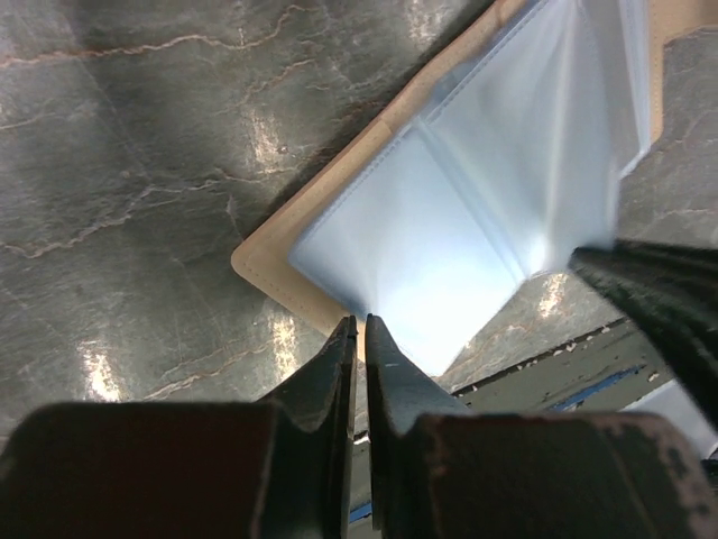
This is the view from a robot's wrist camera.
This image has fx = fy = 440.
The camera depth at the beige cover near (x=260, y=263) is 127 mm.
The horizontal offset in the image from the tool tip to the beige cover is 28 mm left.
